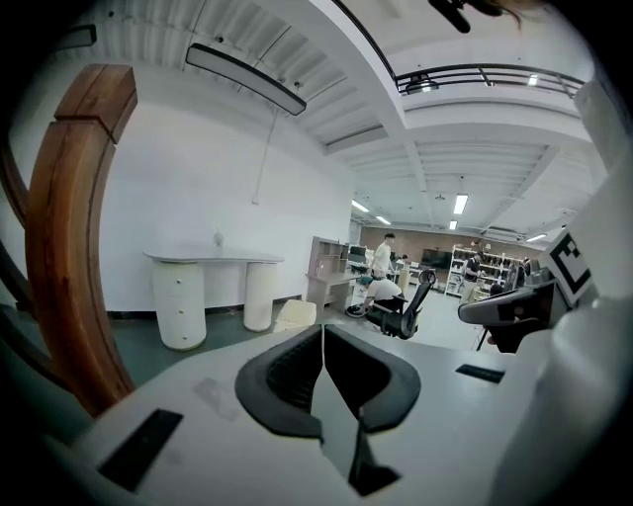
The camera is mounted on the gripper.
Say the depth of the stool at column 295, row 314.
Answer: 102.3cm
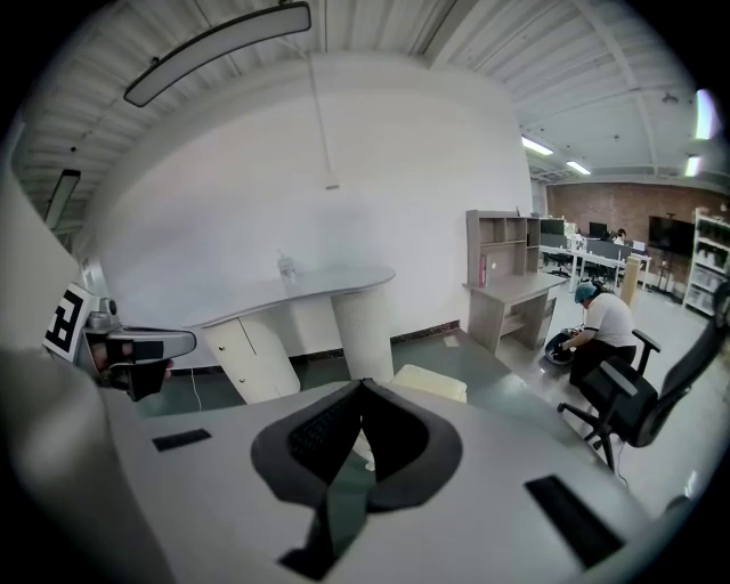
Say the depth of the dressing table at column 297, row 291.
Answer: 73.5cm
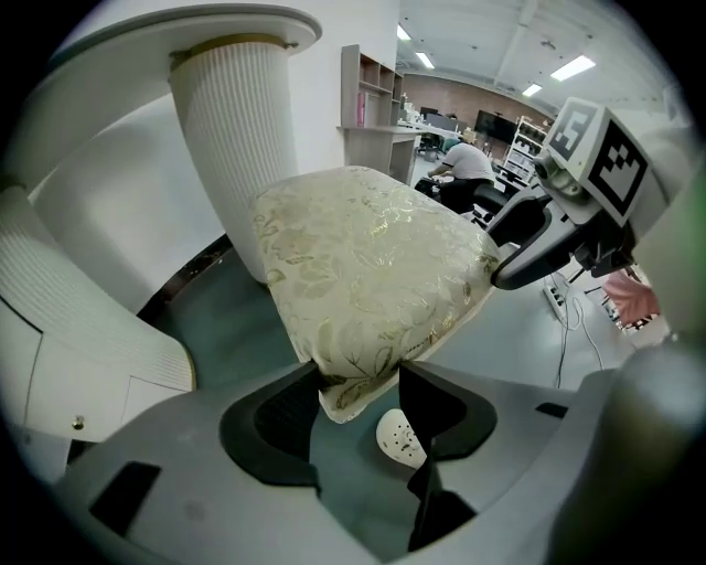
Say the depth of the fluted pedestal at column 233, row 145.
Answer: 23.7cm
